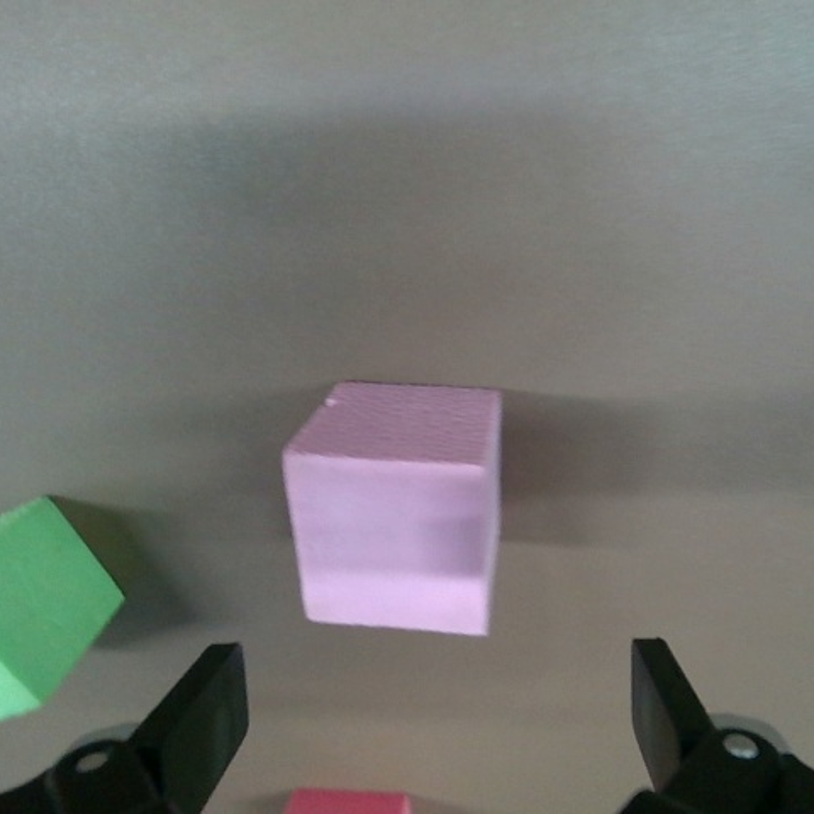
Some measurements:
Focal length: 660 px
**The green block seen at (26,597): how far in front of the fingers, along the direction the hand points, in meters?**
Approximately 0.089 m.

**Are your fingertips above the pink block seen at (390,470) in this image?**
No.

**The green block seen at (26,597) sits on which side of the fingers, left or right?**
Left.

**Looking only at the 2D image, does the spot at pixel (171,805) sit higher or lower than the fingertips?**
Lower.

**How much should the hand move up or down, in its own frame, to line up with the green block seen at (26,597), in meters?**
0.024 m down.

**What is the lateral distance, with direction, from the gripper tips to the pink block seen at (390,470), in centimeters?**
1.6 cm left.

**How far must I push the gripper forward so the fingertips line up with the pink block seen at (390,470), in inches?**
Approximately 1.2 in.

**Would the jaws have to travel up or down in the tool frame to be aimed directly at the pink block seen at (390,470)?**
Up.

